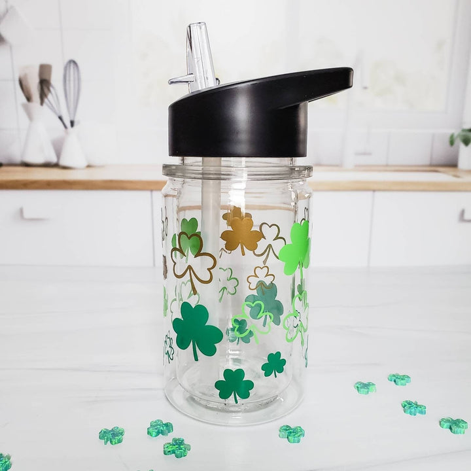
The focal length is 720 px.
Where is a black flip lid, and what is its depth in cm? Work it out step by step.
Position in the image: (251, 116)
Opposite edges: (169, 138), (350, 86)
Size in the image = √((350 − 169)² + (138 − 86)²) = 188 px
Real size ≈ 9.3 cm
Distance from the camera = focal length × real size / size in the image = 720 × 9.3 / 188 = 35.6 cm
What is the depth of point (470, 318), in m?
0.513
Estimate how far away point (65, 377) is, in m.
0.418
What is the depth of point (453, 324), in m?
0.497
